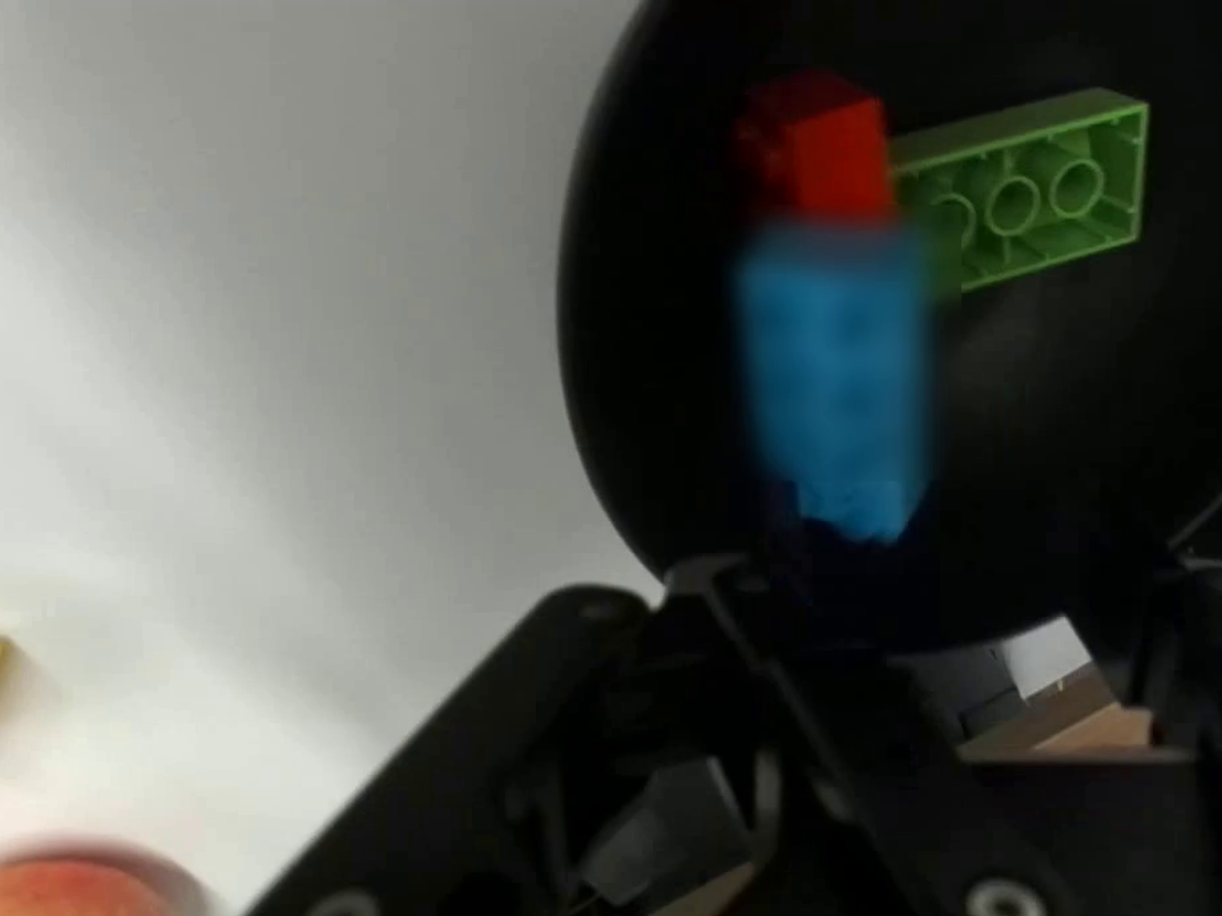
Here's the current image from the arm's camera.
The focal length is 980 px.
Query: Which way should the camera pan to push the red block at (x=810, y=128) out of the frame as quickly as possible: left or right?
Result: left
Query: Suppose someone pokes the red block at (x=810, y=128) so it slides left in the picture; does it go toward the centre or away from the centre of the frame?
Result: toward the centre
